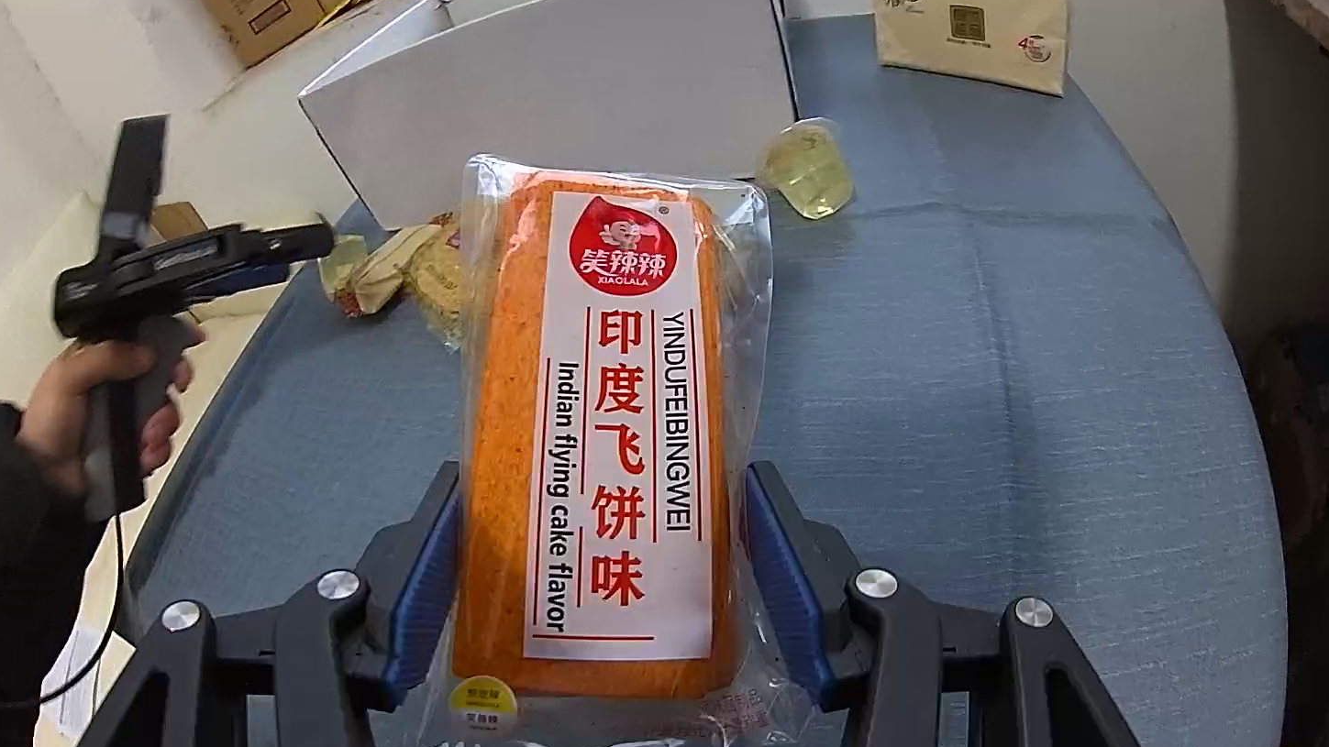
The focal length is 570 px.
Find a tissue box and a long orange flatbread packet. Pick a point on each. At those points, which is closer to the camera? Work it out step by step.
Tissue box: at (961, 12), depth ~ 25.4 cm
Long orange flatbread packet: at (594, 525), depth ~ 10.5 cm
Depths: 10.5 < 25.4
Closer: long orange flatbread packet
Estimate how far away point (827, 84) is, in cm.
32.6
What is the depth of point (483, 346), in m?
0.125
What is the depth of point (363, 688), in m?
0.061
